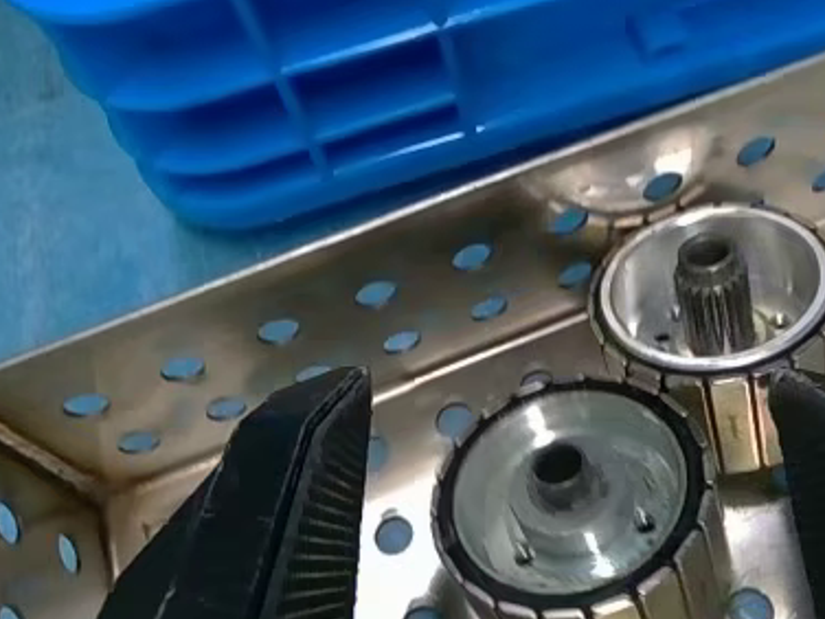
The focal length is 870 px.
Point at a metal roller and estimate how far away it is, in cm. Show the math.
Pixel: (575, 514)
Opposite edges: (443, 563), (720, 513)
Size in pixels = sqrt((720 - 443)**2 + (563 - 513)**2) = 281 px
Physical size ~ 3.3 cm
Depth = focal length * physical size / size in pixels = 870 * 3.3 / 281 = 10.2 cm
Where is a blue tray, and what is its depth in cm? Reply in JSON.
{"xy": [317, 3], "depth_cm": 12.3}
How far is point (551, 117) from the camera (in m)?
0.15
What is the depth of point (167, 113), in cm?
13.5
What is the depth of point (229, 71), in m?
0.12
